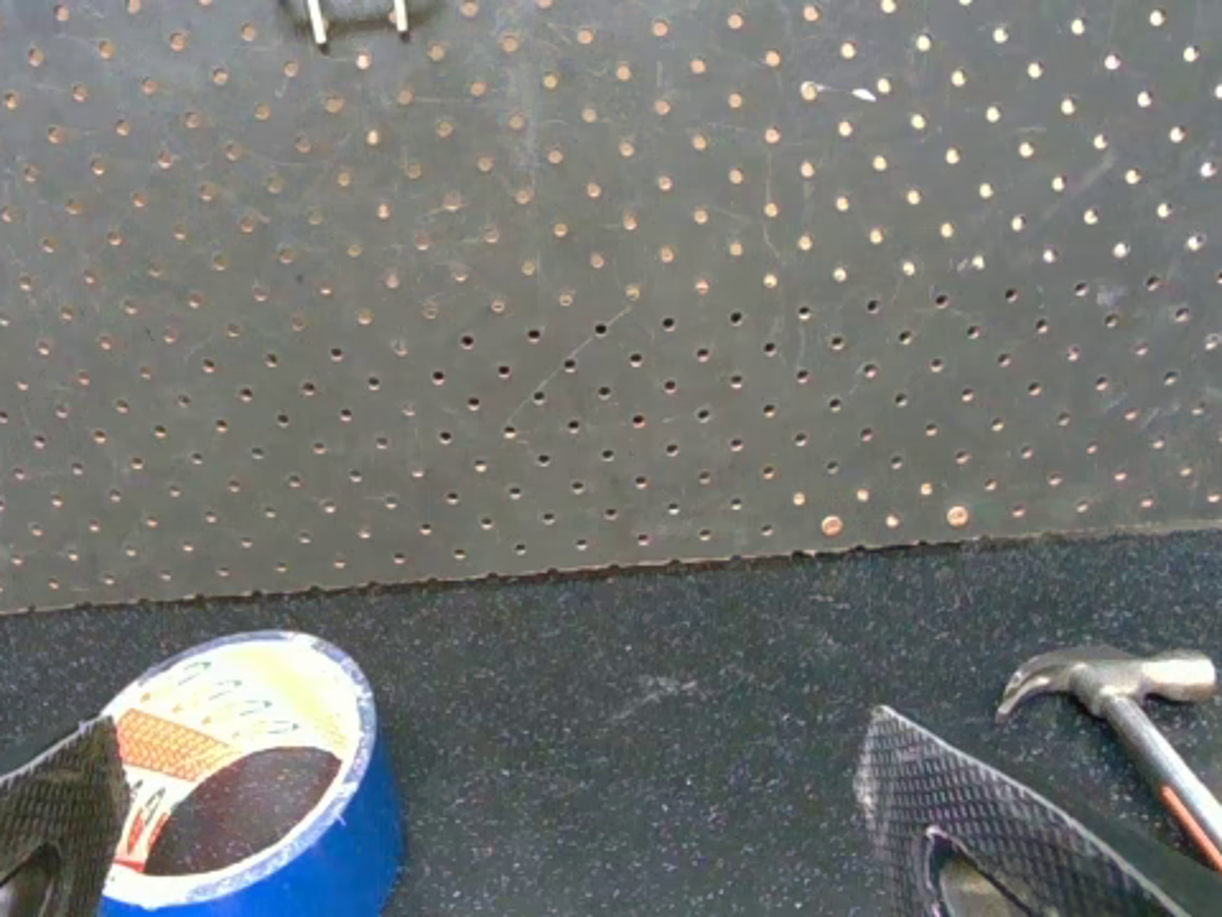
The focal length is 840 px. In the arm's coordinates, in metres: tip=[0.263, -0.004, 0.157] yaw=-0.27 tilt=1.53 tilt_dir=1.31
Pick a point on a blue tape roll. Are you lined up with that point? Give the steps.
Blue tape roll: at (324, 874)
Spot straight below the gripper: below the picture
Error right in the picture ≈ -0.054 m
Error up in the picture ≈ 0.054 m
Picture right, in the arm's axes = (cos(yaw), sin(yaw)) = (cos(-0.27), sin(-0.27)) = (0.964, -0.267)
Picture up, in the arm's axes = (-sin(yaw), cos(yaw)) = (0.267, 0.964)
Move = error right × picture right + error up × picture up = -0.054 × (0.964, -0.267) + 0.054 × (0.267, 0.964) = (-0.038, 0.066) m
New position = tip + move = (0.263, -0.004) + (-0.038, 0.066) = (0.225, 0.062) m
Distance to move = √((-0.038)² + 0.066²) = 0.076 m
Lined up (within 0.02 m)? 0.076 ≥ 0.02, so no
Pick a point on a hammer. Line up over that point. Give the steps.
Hammer: at (1098, 673)
Spot straight below the gripper: below the picture
Error right in the picture ≈ 0.178 m
Error up in the picture ≈ 0.127 m
Picture right, in the arm's axes = (cos(yaw), sin(yaw)) = (cos(-0.27), sin(-0.27)) = (0.964, -0.267)
Picture up, in the arm's axes = (-sin(yaw), cos(yaw)) = (0.267, 0.964)
Move = error right × picture right + error up × picture up = 0.178 × (0.964, -0.267) + 0.127 × (0.267, 0.964) = (0.206, 0.075) m
New position = tip + move = (0.263, -0.004) + (0.206, 0.075) = (0.469, 0.071) m
Distance to move = √(0.206² + 0.075²) = 0.219 m
Lined up to begin with (within 0.02 m)? 0.219 ≥ 0.02, so no
